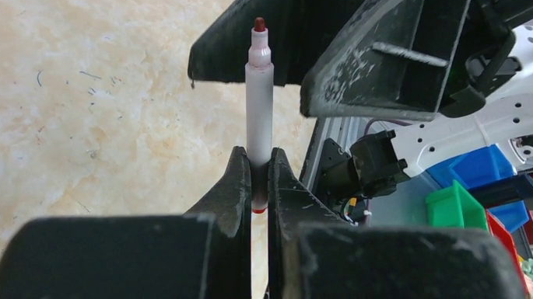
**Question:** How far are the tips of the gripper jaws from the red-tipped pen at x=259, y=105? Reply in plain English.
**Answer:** Straight-line range from the fingertips to the red-tipped pen at x=259, y=105: 0.043 m.

